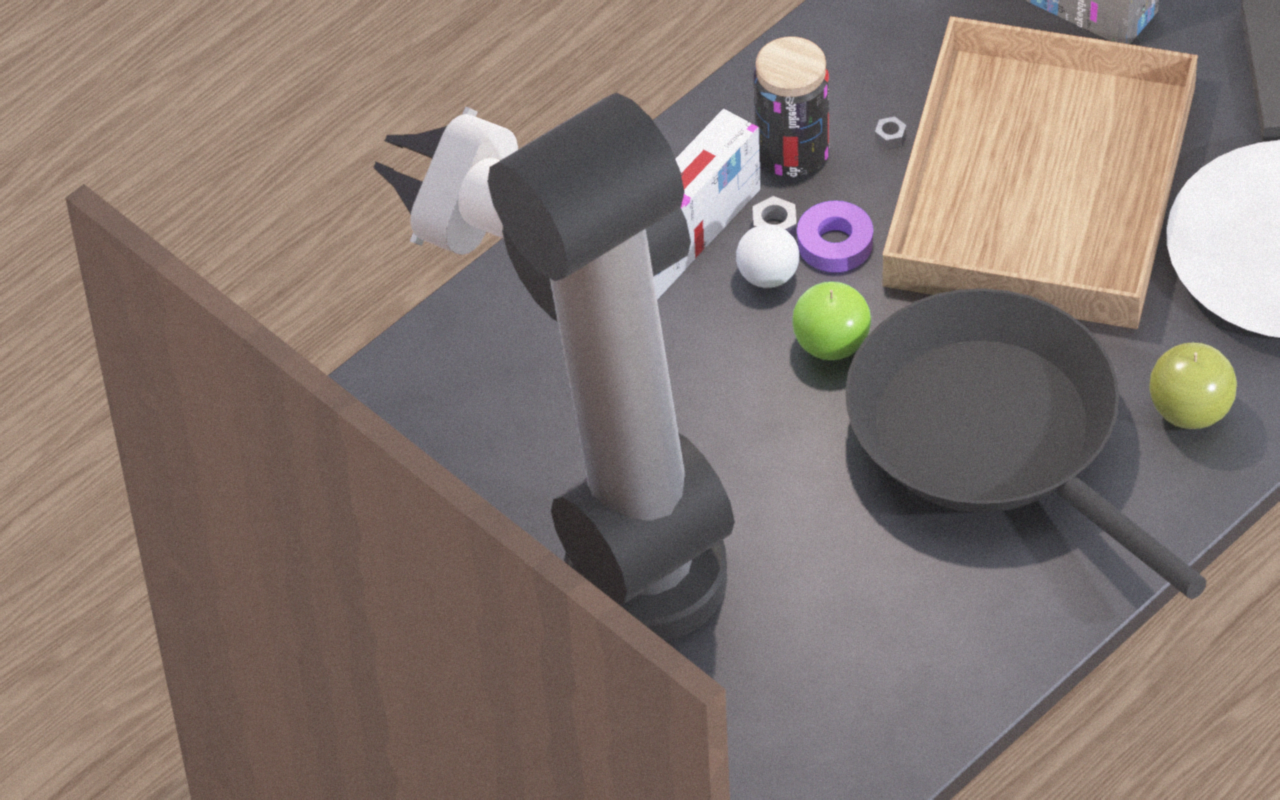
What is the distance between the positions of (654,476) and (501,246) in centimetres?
47.0

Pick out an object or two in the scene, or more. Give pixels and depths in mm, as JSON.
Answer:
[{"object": "tray", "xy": [1041, 169], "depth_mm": 4280}, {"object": "ball", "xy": [767, 256], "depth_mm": 4167}]

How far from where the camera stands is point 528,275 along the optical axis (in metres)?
3.842

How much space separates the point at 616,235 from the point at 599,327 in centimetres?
11.1

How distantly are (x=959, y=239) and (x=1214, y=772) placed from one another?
774mm

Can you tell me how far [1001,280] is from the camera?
415.7 centimetres

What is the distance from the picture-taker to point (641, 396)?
12.414ft

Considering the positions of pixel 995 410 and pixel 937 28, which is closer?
pixel 995 410

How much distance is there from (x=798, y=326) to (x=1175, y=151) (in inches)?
15.86

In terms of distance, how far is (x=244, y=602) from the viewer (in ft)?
13.125

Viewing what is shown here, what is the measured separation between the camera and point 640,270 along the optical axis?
3.700 m

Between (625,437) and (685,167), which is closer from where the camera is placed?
(625,437)

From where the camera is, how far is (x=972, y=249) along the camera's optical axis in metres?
4.224

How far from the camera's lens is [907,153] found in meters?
4.303

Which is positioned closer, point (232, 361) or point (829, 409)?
point (232, 361)

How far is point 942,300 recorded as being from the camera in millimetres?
4140

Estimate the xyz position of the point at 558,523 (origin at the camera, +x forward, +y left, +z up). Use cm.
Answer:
(394.6, 6.9, -10.5)

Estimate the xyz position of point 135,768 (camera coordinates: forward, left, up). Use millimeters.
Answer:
(4773, 520, -380)
